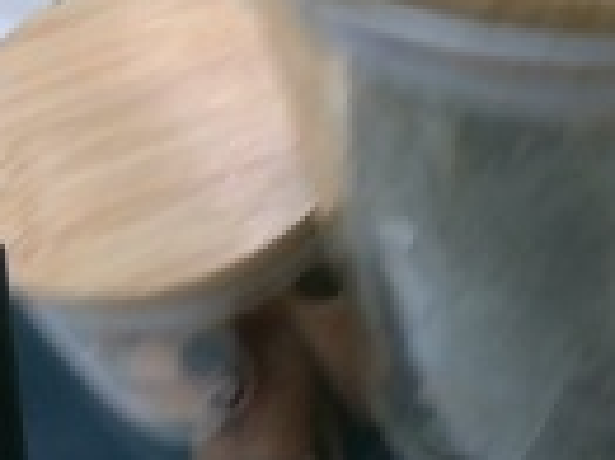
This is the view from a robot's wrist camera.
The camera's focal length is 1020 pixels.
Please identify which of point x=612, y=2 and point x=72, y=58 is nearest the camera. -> point x=612, y=2
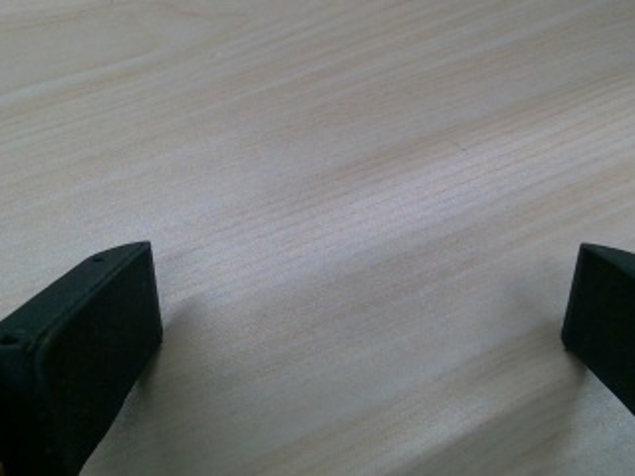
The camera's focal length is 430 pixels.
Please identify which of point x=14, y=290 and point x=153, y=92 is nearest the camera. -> point x=14, y=290
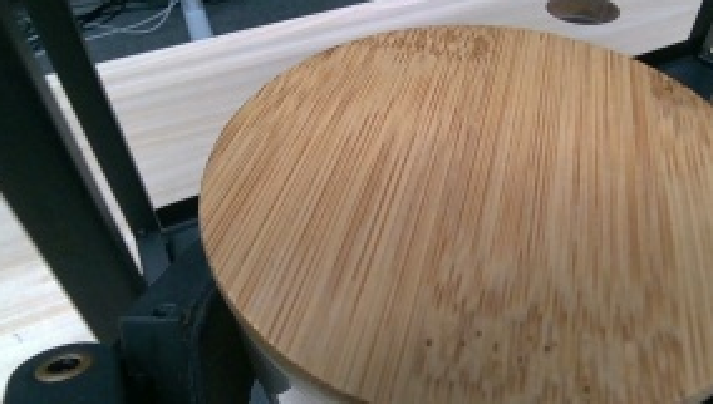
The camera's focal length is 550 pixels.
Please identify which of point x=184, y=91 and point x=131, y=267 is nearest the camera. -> point x=131, y=267
